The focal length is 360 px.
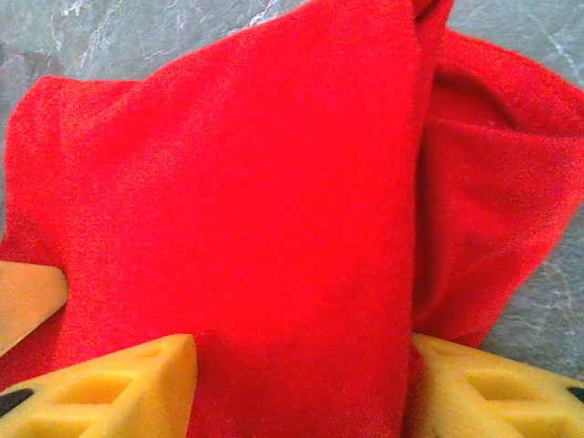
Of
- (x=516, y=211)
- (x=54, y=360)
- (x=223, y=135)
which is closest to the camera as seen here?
(x=516, y=211)

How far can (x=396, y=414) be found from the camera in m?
0.08

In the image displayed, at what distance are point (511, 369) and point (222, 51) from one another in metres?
0.11

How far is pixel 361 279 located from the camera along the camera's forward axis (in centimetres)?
8.4

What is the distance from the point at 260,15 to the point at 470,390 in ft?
0.42

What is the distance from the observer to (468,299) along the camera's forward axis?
81 mm

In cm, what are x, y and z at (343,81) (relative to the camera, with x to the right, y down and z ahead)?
(1.2, -3.3, 8.7)

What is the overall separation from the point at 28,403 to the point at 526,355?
0.10 meters

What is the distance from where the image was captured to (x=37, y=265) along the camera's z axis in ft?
0.46

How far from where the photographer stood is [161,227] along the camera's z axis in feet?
0.39

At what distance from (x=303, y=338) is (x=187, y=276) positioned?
43 mm

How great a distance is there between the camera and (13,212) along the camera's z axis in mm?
169

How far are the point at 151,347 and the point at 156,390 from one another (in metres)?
0.01

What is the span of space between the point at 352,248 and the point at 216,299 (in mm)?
44

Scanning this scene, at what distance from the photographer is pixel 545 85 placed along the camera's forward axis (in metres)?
0.08

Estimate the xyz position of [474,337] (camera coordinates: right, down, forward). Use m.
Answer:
(0.042, 0.028, 0.083)

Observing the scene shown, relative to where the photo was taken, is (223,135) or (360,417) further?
(223,135)

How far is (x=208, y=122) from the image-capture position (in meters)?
0.11

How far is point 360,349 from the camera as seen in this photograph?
83 mm

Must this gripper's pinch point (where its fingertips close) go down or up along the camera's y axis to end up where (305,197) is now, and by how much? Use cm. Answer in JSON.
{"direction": "up", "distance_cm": 4.0}

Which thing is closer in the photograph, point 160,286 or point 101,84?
point 160,286

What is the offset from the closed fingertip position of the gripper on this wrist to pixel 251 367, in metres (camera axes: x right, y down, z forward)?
(-0.012, 0.006, 0.003)

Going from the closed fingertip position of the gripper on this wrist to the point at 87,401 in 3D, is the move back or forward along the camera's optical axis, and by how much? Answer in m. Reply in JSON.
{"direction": "back", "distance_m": 0.022}

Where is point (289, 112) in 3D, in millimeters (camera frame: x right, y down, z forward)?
(-2, -27, 95)

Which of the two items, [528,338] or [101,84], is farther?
[101,84]

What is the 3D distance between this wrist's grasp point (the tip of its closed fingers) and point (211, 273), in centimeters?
3.3

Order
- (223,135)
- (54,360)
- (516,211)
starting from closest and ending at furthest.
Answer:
1. (516,211)
2. (223,135)
3. (54,360)
